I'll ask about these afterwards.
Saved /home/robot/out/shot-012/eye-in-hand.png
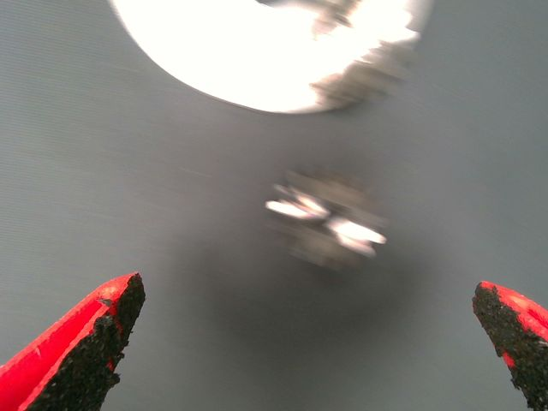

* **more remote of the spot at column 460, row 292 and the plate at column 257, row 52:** the spot at column 460, row 292
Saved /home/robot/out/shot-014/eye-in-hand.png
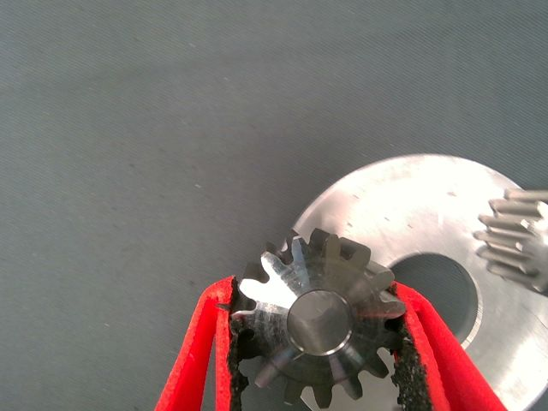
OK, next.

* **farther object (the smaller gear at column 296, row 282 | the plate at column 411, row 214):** the plate
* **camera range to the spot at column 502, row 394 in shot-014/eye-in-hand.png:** 157 mm
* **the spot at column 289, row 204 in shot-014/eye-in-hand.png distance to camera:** 154 mm
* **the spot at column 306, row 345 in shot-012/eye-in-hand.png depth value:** 183 mm
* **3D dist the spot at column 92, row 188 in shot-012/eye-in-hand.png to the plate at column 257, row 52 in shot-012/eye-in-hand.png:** 99 mm
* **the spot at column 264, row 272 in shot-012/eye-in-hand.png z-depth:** 173 mm
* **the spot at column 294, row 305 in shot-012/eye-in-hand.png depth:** 178 mm
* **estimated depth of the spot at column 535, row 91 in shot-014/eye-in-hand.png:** 156 mm
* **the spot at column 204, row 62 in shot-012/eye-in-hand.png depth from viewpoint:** 148 mm
